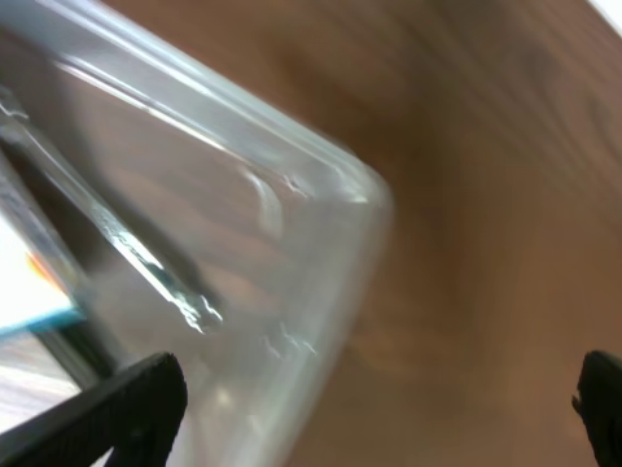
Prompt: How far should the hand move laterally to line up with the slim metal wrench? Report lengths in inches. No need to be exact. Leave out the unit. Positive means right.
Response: -7

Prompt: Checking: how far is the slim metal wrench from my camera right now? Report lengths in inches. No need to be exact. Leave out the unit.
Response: 8

